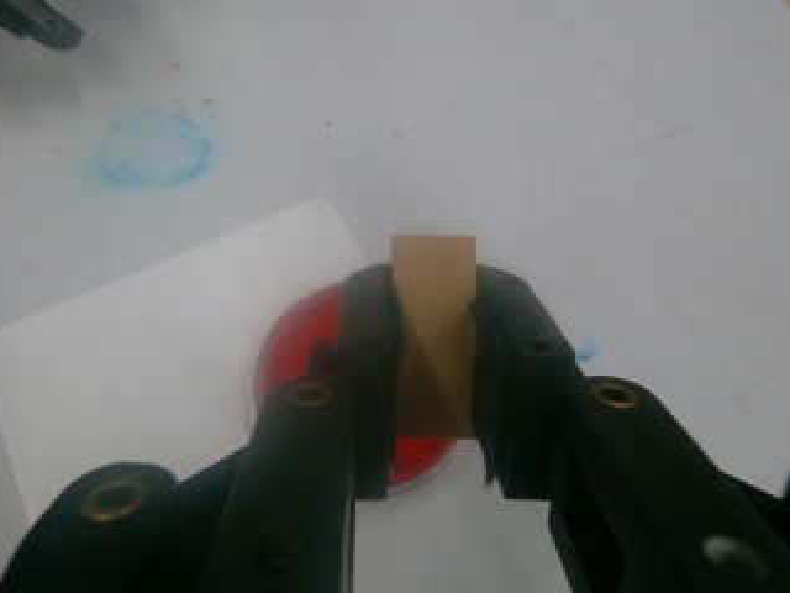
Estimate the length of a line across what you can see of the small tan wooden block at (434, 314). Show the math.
True span ≈ 3.6 cm
Opposite edges: (434, 235), (434, 436)
Span in the image = 436 - 235 = 201 px
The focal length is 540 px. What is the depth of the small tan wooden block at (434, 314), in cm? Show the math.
Distance from the camera = focal length × true span / span in the image = 540 × 3.6 / 201 = 9.7 cm
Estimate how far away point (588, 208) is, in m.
0.251
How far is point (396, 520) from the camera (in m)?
0.185
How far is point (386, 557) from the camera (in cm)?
18.0
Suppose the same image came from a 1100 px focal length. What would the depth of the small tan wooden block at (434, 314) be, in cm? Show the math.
Distance from the camera = focal length × true span / span in the image = 1100 × 3.6 / 201 = 19.7 cm
